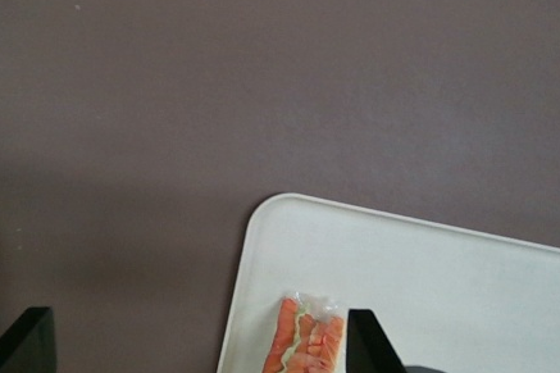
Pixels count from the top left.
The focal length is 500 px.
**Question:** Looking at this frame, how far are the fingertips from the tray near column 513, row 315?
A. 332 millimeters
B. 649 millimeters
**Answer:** A. 332 millimeters

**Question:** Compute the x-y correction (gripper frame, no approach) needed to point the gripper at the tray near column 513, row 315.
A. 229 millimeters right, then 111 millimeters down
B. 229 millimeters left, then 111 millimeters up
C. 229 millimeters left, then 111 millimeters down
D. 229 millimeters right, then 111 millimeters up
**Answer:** A. 229 millimeters right, then 111 millimeters down

